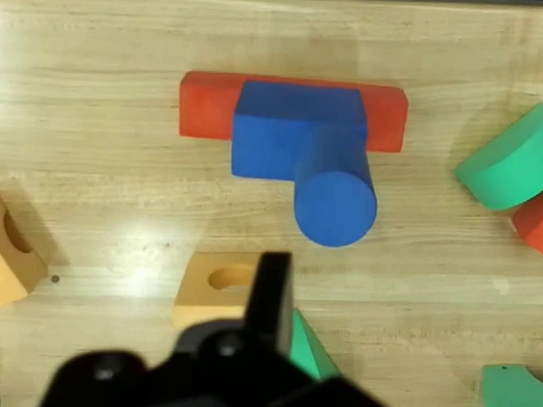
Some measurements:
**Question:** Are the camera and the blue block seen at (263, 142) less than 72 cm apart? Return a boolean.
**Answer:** True

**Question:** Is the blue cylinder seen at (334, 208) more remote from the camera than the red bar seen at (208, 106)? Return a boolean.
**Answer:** False

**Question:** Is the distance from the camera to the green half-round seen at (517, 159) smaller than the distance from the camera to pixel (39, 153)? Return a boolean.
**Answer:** True

